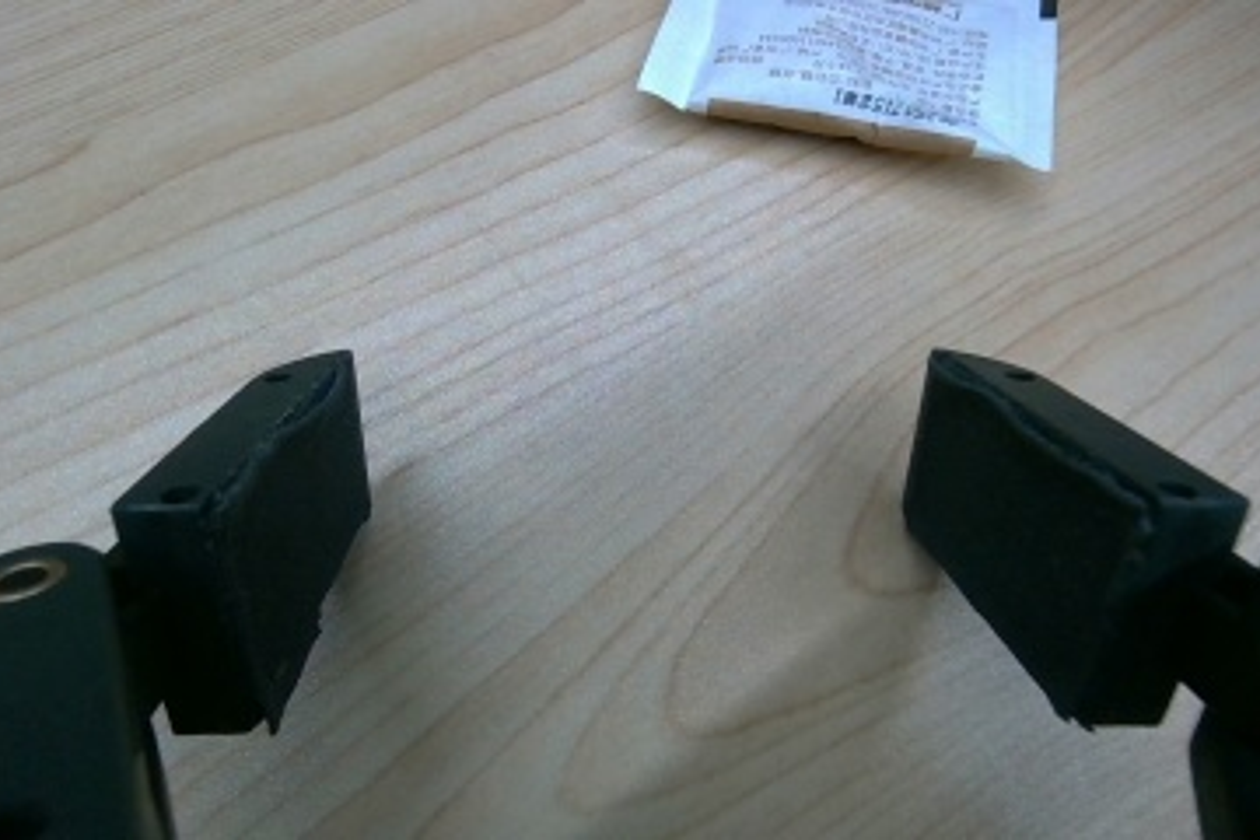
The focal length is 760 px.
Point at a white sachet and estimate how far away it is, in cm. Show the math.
Position in the image: (869, 71)
Endpoints: (638, 85), (1055, 85)
Size in the image = 1055 − 638 = 417 px
Actual size ≈ 6.9 cm
Distance from the camera = focal length × actual size / size in the image = 760 × 6.9 / 417 = 12.6 cm
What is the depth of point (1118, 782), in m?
0.089
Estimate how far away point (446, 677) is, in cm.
9.4
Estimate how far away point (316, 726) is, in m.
0.091
